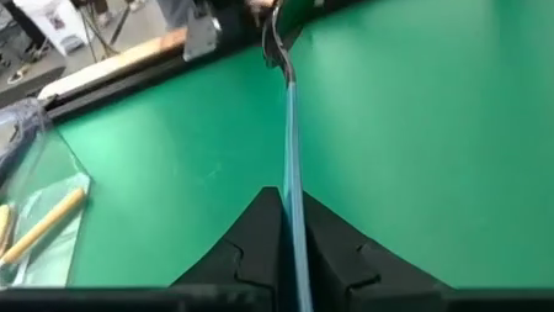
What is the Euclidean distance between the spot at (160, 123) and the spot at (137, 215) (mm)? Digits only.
140
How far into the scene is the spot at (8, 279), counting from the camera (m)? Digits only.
0.367
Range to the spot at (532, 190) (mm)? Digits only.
266
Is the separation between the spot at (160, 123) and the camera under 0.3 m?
No
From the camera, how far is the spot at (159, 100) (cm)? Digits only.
52.0
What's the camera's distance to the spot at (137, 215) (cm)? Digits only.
37.6
